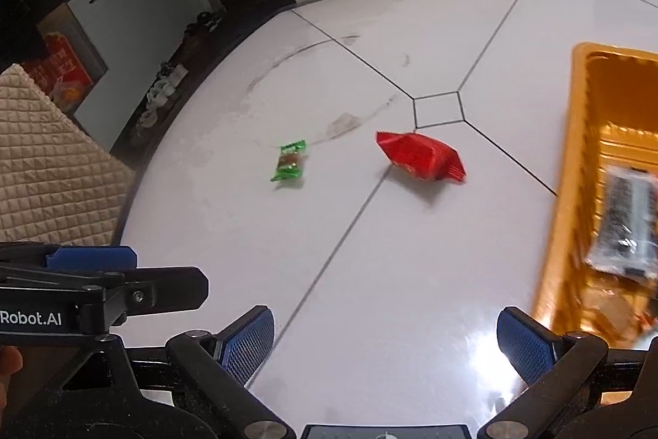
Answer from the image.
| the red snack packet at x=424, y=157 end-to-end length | 7.4 cm |
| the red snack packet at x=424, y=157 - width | 3.2 cm |
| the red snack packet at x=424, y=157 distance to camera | 30.8 cm |
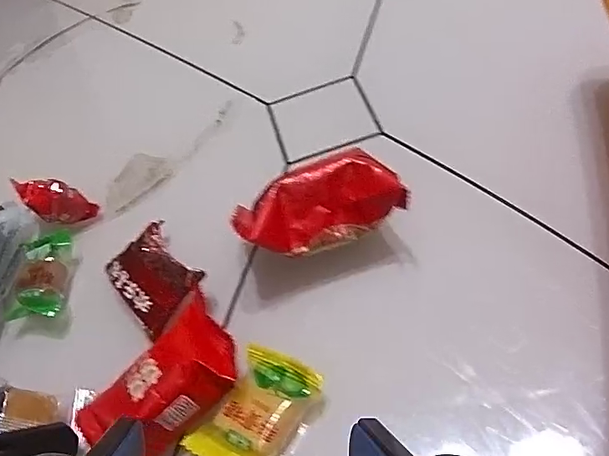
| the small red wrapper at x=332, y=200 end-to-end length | 5.9 cm |
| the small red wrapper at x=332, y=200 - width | 3.1 cm |
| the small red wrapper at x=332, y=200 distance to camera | 22.1 cm |
